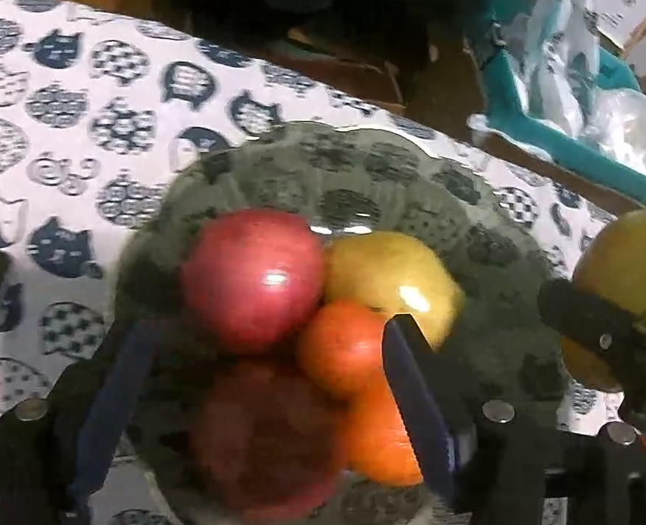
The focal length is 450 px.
The spot at (x=404, y=150) is further than the spot at (x=313, y=338) by how much?
(1) 66 mm (2) 20 mm (3) 37 mm (4) 119 mm
4
From where the camera stands, is the spot at (x=591, y=204) or the spot at (x=467, y=49) closer?
(1) the spot at (x=591, y=204) (2) the spot at (x=467, y=49)
1
Tell me how far into the scene the spot at (x=108, y=153) sits, measured from the camera.
(1) 249 mm (2) 164 mm
1
Between the spot at (x=313, y=338) and the spot at (x=467, y=49), what's the distance?
(1) 491 mm (2) 240 mm
1
At what distance from the camera does the spot at (x=568, y=130) appear?
(1) 1038 mm (2) 4383 mm (3) 505 mm (4) 2134 mm
3
